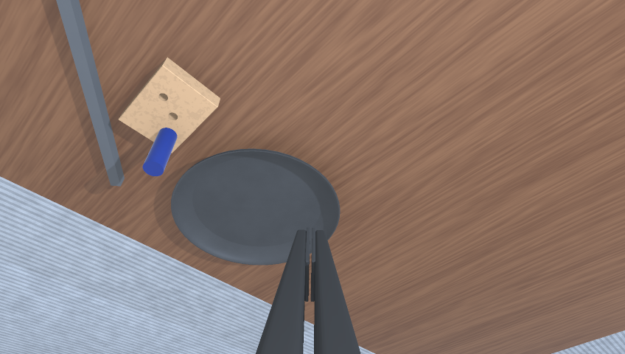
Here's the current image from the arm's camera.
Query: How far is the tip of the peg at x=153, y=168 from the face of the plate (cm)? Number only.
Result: 4.5
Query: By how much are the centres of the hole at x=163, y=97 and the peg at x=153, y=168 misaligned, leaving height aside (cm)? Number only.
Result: 3.8
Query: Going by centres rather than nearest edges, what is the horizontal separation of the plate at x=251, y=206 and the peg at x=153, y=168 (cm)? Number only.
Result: 12.4
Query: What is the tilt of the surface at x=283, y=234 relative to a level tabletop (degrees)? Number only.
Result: 0
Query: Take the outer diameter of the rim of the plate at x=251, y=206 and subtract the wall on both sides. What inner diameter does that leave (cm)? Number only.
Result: 17.4
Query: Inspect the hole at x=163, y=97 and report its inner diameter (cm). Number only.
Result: 0.7
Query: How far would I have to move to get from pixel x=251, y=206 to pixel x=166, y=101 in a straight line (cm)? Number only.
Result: 14.7
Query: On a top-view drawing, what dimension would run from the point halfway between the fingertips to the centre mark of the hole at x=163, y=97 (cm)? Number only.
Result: 12.3
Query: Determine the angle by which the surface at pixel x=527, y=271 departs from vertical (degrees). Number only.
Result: 90
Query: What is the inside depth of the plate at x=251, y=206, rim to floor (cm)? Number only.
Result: 1.4
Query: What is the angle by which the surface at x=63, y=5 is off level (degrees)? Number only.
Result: 0
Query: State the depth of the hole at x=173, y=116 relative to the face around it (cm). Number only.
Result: 0.8
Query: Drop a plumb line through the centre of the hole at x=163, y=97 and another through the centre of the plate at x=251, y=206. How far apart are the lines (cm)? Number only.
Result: 15.4
